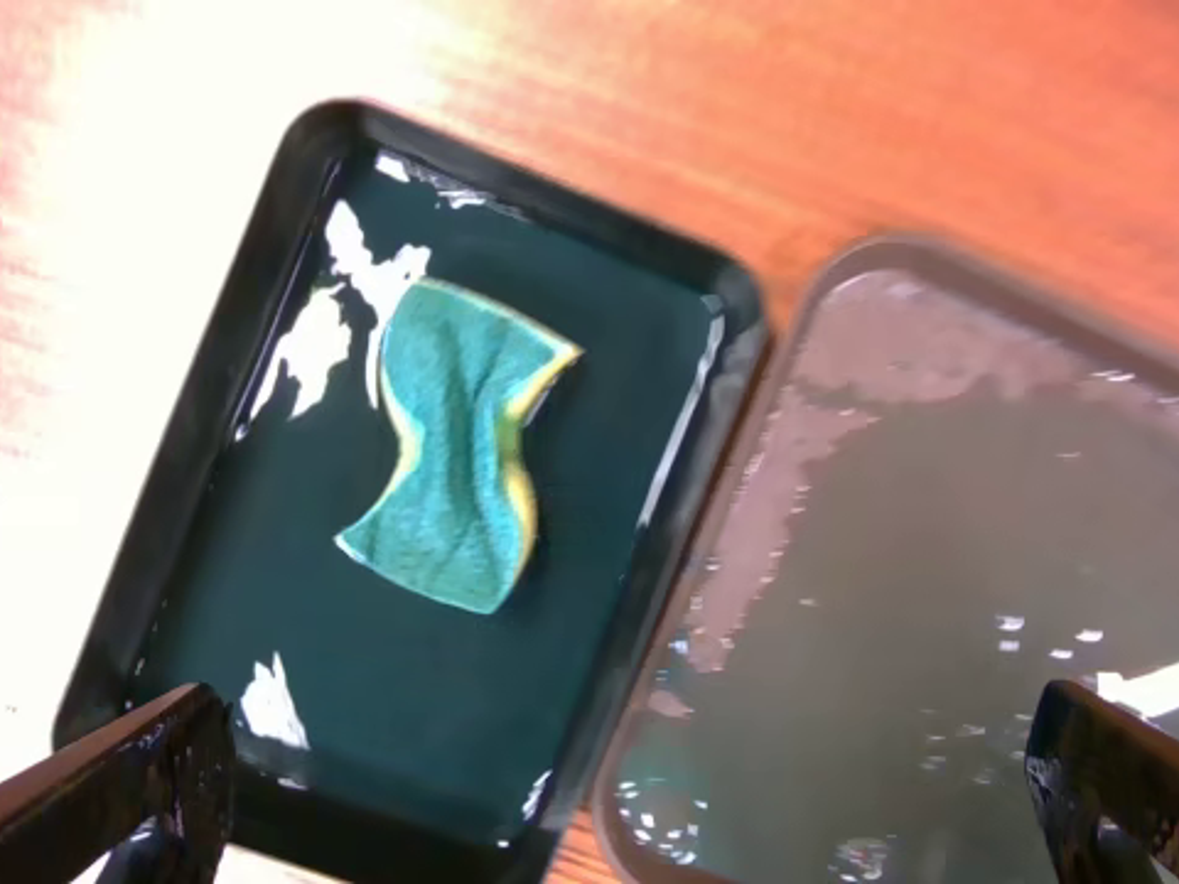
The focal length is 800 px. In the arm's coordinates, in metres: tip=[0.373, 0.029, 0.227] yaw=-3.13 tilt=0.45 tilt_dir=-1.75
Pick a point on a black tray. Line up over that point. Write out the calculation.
Black tray: at (460, 703)
Spot straight below the gripper: (577, 514)
Gap right in the picture ≈ -0.048 m
Gap up in the picture ≈ -0.078 m
Picture right, in the arm's axes = (cos(yaw), sin(yaw)) = (cos(-3.13), sin(-3.13)) = (-1.000, -0.012)
Picture up, in the arm's axes = (-sin(yaw), cos(yaw)) = (0.012, -1.000)
Move = gap right × picture right + gap up × picture up = -0.048 × (-1.000, -0.012) + (-0.078) × (0.012, -1.000) = (0.047, 0.079) m
Target = tip + move = (0.373, 0.029) + (0.047, 0.079) = (0.420, 0.108) m
Distance to move = √(0.047² + 0.079²) = 0.092 m
Lined up before the move (within 0.02 m)? 0.092 ≥ 0.02, so no
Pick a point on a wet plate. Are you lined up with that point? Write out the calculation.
Wet plate: at (1027, 514)
Spot straight below the gripper: (577, 514)
Gap right in the picture ≈ 0.198 m
Gap up in the picture ≈ -0.001 m
Picture right, in the arm's axes = (cos(yaw), sin(yaw)) = (cos(-3.13), sin(-3.13)) = (-1.000, -0.012)
Picture up, in the arm's axes = (-sin(yaw), cos(yaw)) = (0.012, -1.000)
Move = gap right × picture right + gap up × picture up = 0.198 × (-1.000, -0.012) + (-0.001) × (0.012, -1.000) = (-0.198, -0.001) m
Target = tip + move = (0.373, 0.029) + (-0.198, -0.001) = (0.175, 0.028) m
Distance to move = √((-0.198)² + (-0.001)²) = 0.198 m
Lined up (within 0.02 m)? 0.198 ≥ 0.02, so no
